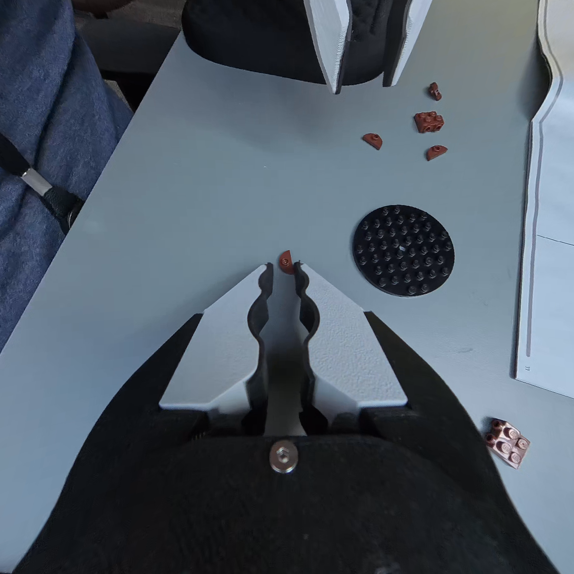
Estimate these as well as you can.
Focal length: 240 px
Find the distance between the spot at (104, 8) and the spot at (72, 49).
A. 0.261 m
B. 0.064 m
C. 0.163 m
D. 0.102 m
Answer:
C. 0.163 m
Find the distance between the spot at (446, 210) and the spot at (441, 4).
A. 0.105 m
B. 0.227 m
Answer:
B. 0.227 m
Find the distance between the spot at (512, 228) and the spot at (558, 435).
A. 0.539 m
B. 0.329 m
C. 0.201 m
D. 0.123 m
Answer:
D. 0.123 m
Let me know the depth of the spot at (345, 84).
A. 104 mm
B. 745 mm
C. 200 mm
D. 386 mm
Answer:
C. 200 mm
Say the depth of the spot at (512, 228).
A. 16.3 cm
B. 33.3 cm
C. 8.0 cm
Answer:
A. 16.3 cm
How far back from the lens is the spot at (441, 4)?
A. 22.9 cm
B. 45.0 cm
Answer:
A. 22.9 cm
